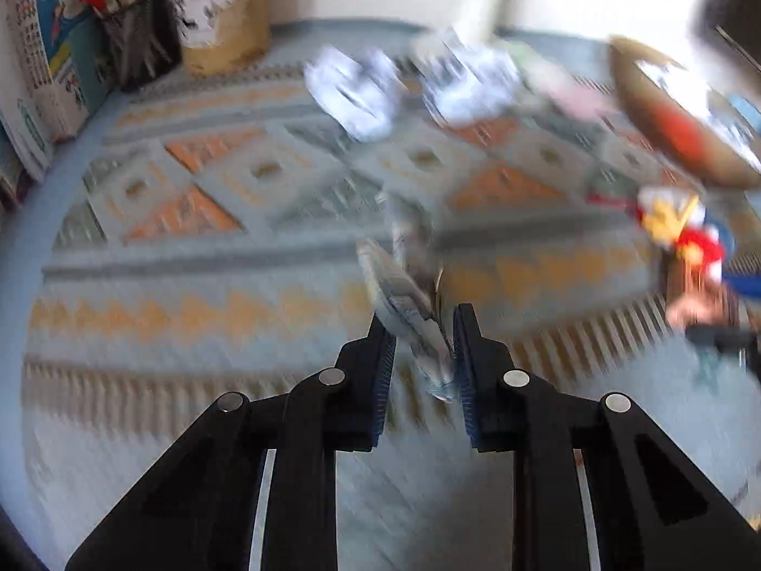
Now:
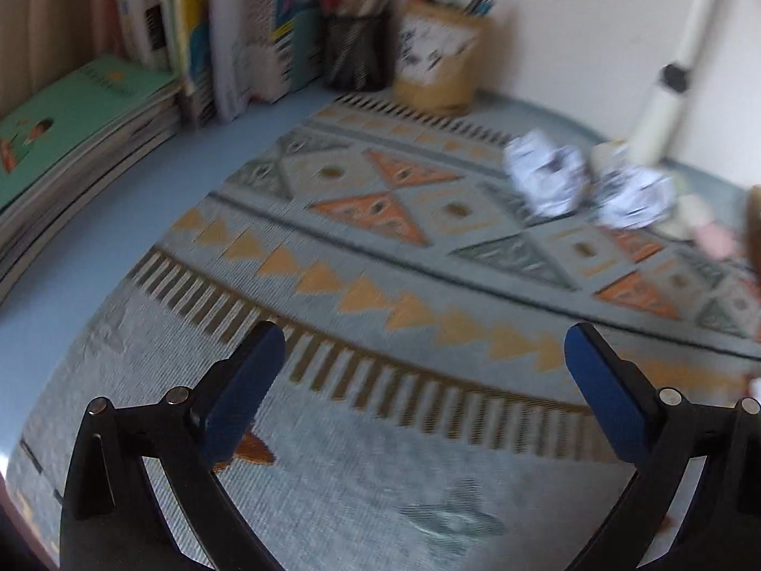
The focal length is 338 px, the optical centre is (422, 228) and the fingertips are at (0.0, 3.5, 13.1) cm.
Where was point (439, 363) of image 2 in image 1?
[291, 360]
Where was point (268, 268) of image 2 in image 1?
[109, 332]
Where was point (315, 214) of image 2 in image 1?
[131, 246]
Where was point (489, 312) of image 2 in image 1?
[327, 276]
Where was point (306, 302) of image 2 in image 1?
[151, 352]
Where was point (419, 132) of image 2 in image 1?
[214, 98]
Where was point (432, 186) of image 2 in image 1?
[234, 155]
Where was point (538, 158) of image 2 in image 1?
[341, 75]
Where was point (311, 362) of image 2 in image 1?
[178, 415]
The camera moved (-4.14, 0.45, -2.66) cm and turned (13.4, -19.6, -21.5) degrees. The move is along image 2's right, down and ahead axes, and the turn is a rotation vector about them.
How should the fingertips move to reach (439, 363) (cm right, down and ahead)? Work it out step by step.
Match in image 1: (291, 360)
Lens distortion: too large to triangulate
Depth by eye ≈ 15.2 cm
Right of the camera ≈ 0.8 cm
Down from the camera ≈ 6.5 cm
Offset = (right, down, depth) - fingertips = (0.8, 6.5, 15.2) - (0.0, 3.5, 13.1) = (0.8, 3.0, 2.1) cm
Is that point where the fingertips would close? no
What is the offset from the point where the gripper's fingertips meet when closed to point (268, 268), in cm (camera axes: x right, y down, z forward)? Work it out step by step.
Match in image 1: (109, 332)
Lens distortion: too large to triangulate
Depth by eye ≈ 17.5 cm
Right of the camera ≈ -8.7 cm
Down from the camera ≈ 2.3 cm
Offset = (right, down, depth) - fingertips = (-8.7, 2.3, 17.5) - (0.0, 3.5, 13.1) = (-8.7, -1.2, 4.4) cm
Is that point where the fingertips would close? no
